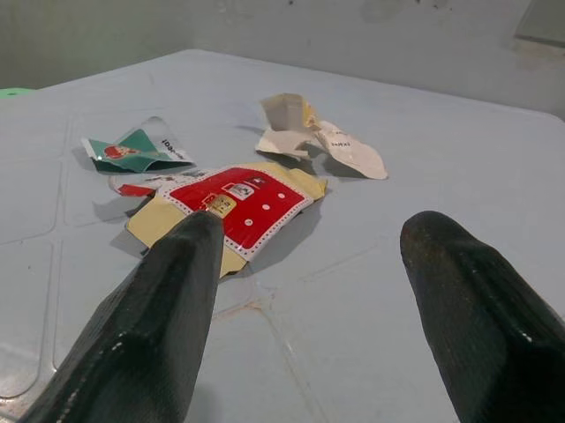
how far is it the carton at 239,204 to the point at 20,123
Answer:
approx. 28.4 centimeters
whats closer to the camera the point at 250,386 or the carton at 239,204
Answer:
the point at 250,386
Is the separation between the point at 273,279 and the camera under 12 centimeters? (yes/no)
Answer:
no
